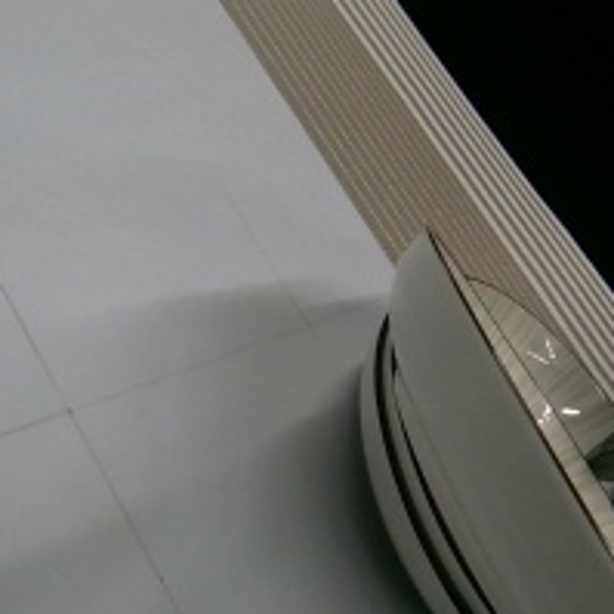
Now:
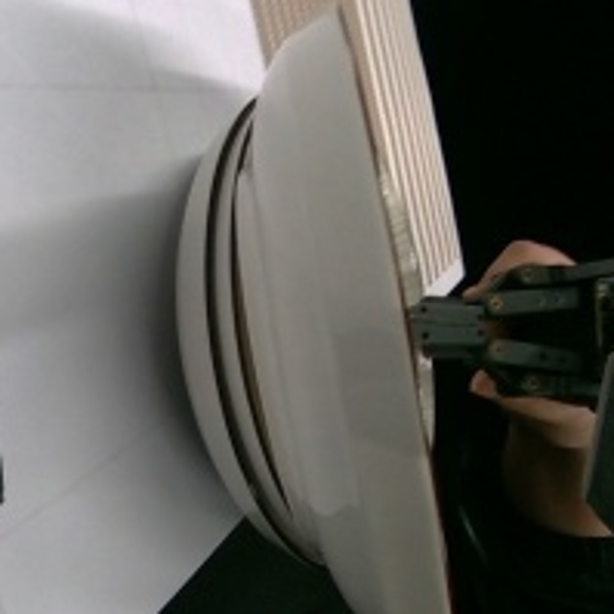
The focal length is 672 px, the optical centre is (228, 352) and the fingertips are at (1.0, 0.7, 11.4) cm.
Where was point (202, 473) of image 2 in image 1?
out of view
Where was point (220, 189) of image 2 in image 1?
[384, 391]
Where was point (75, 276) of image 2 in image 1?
[282, 496]
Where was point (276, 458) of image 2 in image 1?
out of view
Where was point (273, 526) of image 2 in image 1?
out of view
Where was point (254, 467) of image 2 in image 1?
out of view
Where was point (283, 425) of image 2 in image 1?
[494, 584]
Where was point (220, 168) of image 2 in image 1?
[379, 373]
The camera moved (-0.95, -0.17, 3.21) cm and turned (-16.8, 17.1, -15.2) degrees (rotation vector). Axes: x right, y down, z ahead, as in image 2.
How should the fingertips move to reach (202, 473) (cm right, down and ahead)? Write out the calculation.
Same point in image 1: out of view, so can't triangulate
Depth ≈ 22.6 cm
Right of the camera = (x − centre x) × depth ÷ focal length = (202 − 228) × 22.6 ÷ 672 = -0.9 cm
Down from the camera = (y − centre y) × depth ÷ focal length = (473 − 352) × 22.6 ÷ 672 = 4.1 cm
Offset = (right, down, depth) − fingertips = (-0.9, 4.1, 22.6) − (1.0, 0.7, 11.4) = (-1.9, 3.4, 11.2) cm
Between the fingers? no
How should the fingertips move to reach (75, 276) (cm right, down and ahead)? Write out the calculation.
Same point in image 1: (282, 496)
Lens distortion: small
Without the rotation = (282, 496) rotated by (16.8, -17.1, 15.2) degrees = (67, 281)
Shift in x = 67 − 75 = -8 px, too small to triangulate
Depth ≈ 18.5 cm
Right of the camera = (x − centre x) × depth ÷ focal length = (75 − 228) × 18.5 ÷ 672 = -4.2 cm
Down from the camera = (y − centre y) × depth ÷ focal length = (276 − 352) × 18.5 ÷ 672 = -2.1 cm
Offset = (right, down, depth) − fingertips = (-4.2, -2.1, 18.5) − (1.0, 0.7, 11.4) = (-5.2, -2.8, 7.1) cm
Between the fingers? no
